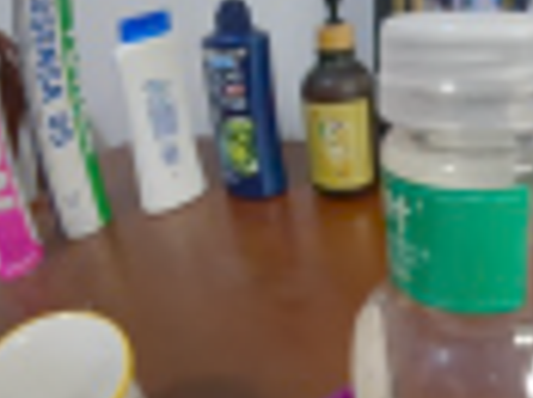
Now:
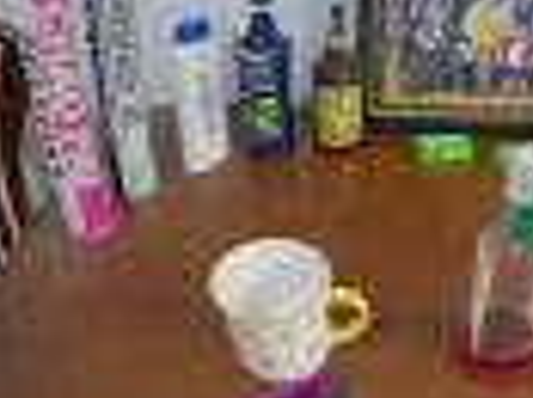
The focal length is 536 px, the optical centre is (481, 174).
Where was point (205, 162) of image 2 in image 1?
[169, 199]
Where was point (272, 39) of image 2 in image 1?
[245, 36]
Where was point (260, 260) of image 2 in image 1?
[77, 343]
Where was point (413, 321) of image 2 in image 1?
out of view
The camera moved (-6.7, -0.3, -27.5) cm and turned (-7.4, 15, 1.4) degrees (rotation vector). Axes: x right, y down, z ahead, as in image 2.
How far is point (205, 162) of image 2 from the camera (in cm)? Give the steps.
In image 1: (169, 199)
Lens distortion: too large to triangulate
Depth ≈ 65.3 cm
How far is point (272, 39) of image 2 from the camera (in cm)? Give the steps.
In image 1: (245, 36)
Lens distortion: too large to triangulate
Depth ≈ 63.4 cm
